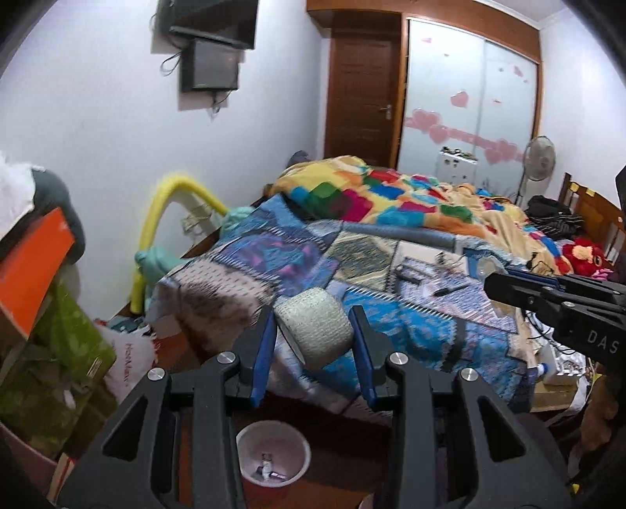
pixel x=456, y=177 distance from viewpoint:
171.0cm
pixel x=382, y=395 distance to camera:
6.4cm
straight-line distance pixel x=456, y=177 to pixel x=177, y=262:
206.6cm
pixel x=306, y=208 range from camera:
90.9cm
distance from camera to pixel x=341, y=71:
231.4cm
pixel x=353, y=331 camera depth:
10.6cm
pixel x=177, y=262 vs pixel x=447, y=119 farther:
Pixel x=447, y=119
